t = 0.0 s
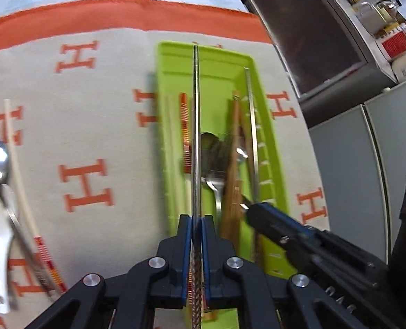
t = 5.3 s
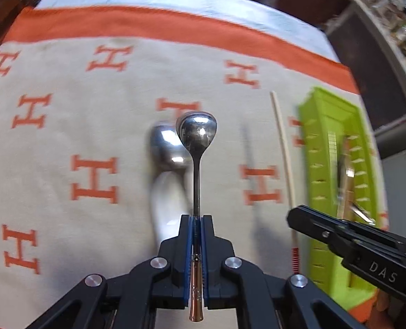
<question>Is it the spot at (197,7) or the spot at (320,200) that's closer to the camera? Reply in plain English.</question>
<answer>The spot at (320,200) is nearer.</answer>
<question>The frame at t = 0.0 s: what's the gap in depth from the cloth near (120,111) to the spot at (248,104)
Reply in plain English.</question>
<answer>3.7 centimetres.</answer>
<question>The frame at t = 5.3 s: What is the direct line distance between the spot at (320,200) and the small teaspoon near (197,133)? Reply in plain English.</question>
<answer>About 17.7 centimetres.</answer>
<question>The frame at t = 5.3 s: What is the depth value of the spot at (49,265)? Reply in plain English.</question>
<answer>Estimated at 13.9 centimetres.</answer>
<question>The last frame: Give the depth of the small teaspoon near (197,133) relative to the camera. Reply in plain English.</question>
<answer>Around 12.0 centimetres.</answer>
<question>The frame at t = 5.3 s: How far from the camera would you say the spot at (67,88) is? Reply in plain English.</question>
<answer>It's roughly 18.8 centimetres from the lens.</answer>
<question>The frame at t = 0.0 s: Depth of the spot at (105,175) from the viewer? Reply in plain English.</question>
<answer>I'd say 17.5 centimetres.</answer>
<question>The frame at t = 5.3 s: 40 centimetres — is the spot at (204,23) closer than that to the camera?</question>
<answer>Yes.</answer>
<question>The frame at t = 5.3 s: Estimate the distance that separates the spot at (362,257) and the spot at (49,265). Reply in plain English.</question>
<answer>About 24.3 centimetres.</answer>
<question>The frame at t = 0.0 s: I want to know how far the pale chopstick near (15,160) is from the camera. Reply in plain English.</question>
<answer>I'd estimate 14.2 centimetres.</answer>
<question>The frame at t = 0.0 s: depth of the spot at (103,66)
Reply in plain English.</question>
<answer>I'd estimate 19.5 centimetres.</answer>
